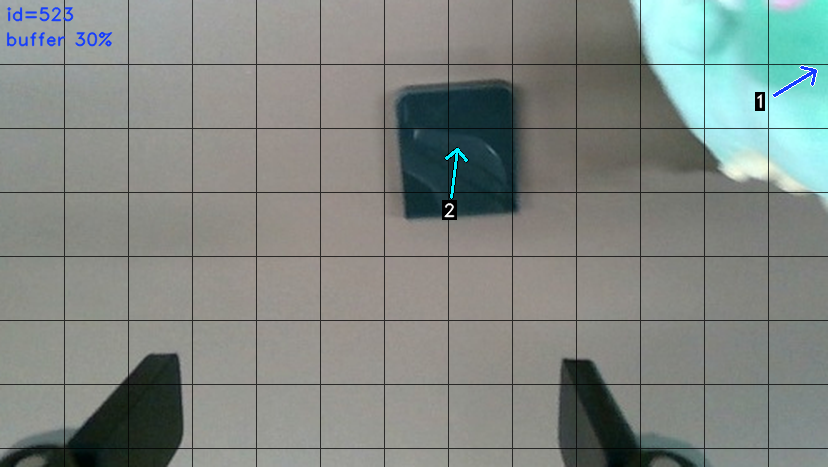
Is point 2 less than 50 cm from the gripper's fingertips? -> Yes.
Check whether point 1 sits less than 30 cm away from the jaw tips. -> Yes.
